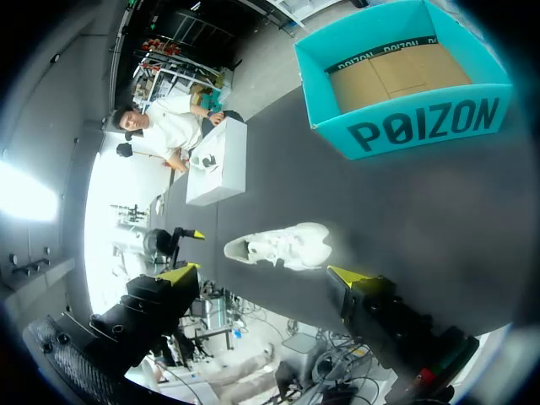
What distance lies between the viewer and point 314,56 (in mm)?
340

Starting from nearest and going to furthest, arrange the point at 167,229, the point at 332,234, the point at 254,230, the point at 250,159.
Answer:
the point at 332,234 → the point at 254,230 → the point at 250,159 → the point at 167,229

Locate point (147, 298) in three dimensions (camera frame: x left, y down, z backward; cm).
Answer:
(5.8, 4.7, -6.6)

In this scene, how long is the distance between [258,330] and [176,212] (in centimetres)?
143.6

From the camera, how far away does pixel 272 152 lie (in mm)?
549

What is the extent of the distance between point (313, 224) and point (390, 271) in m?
0.20

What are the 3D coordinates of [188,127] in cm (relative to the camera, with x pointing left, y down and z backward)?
(63.6, -64.4, -130.8)

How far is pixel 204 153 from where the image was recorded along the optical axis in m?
0.80

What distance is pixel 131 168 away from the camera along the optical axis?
3867 mm

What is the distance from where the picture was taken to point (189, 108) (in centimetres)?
115.3

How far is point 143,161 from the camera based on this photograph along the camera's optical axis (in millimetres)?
4123

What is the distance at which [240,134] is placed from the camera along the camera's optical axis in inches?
25.93

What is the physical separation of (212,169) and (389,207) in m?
0.77

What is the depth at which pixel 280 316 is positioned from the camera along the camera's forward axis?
54.04 inches

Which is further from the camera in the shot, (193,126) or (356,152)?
(193,126)

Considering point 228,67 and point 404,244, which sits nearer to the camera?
point 404,244

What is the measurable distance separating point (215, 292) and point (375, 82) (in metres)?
2.40

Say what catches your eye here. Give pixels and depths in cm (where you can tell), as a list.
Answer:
- shoe (283, 245): 37.3 cm
- shoebox (422, 126)
